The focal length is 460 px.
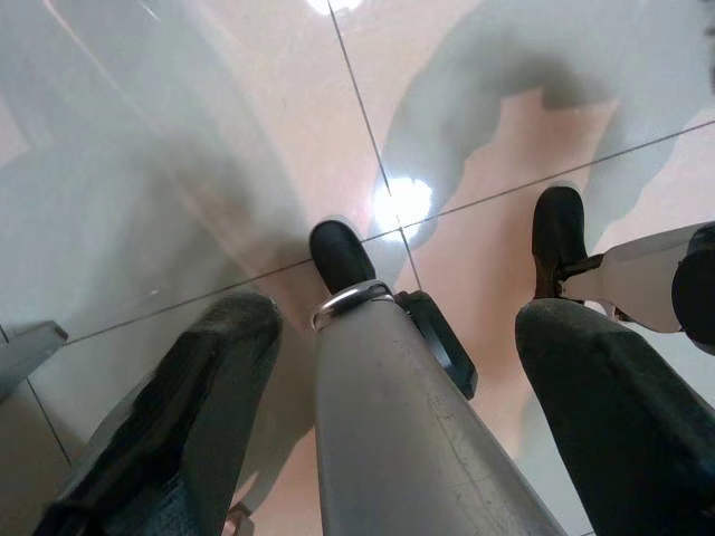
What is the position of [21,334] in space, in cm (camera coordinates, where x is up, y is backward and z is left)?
(-9.0, -60.0, 45.5)

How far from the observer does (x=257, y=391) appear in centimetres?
9.7

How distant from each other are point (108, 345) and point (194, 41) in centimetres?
42.6

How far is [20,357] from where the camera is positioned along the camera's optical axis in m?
0.550

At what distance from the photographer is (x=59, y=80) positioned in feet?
1.814

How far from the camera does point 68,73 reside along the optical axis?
0.552 m

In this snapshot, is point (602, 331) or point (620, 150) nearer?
point (602, 331)

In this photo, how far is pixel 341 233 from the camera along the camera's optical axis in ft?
2.031

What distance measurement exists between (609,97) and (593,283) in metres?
0.283

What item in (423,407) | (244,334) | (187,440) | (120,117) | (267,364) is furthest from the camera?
(120,117)

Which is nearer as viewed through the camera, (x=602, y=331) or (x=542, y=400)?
(x=602, y=331)

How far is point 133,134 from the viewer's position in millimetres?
569

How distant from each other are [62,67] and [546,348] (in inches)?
26.24

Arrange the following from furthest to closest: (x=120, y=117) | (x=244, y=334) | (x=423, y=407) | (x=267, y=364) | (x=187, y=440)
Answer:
(x=120, y=117) > (x=423, y=407) > (x=267, y=364) > (x=244, y=334) > (x=187, y=440)

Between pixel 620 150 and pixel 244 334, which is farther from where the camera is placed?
pixel 620 150

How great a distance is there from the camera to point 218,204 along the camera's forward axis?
59.8 centimetres

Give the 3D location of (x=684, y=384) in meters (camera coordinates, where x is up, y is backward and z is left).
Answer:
(-0.017, -0.066, -0.048)

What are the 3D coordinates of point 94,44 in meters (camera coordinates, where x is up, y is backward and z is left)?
(0.275, -0.548, 0.326)

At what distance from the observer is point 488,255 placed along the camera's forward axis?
25.39 inches

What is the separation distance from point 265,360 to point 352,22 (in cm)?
57.7

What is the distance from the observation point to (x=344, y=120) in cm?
59.3

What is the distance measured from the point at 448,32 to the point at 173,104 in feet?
1.197

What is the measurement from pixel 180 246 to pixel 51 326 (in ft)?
0.690
